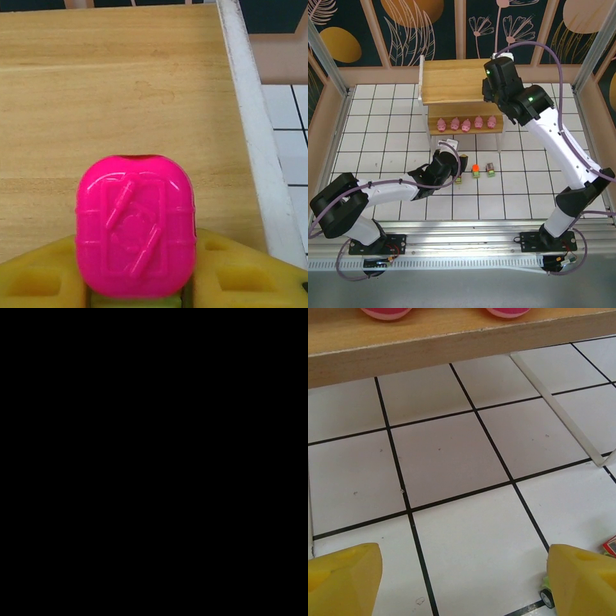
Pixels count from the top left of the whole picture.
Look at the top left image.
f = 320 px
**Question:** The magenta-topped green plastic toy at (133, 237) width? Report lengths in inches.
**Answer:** About 0.9 in.

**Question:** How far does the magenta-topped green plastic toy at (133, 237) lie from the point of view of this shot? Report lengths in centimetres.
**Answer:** About 6.4 cm.

